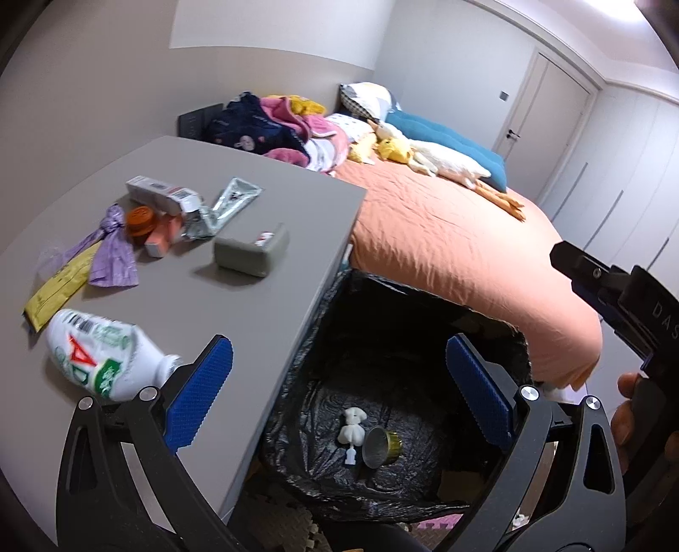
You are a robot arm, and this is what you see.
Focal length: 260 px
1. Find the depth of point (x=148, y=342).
14 cm
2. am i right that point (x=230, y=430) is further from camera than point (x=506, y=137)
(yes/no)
no
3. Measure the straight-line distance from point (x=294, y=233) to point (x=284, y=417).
22 cm
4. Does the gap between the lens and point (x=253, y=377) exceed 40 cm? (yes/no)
no
